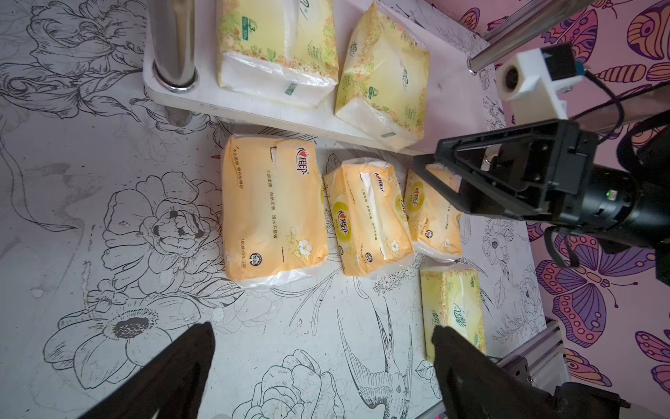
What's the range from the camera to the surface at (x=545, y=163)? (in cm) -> 17.5
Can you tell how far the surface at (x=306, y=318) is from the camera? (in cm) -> 26.9
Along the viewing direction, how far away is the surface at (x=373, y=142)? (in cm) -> 28.4
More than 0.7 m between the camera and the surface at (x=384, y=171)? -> no
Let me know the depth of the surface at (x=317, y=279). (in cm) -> 28.3
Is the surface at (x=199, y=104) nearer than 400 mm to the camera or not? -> yes
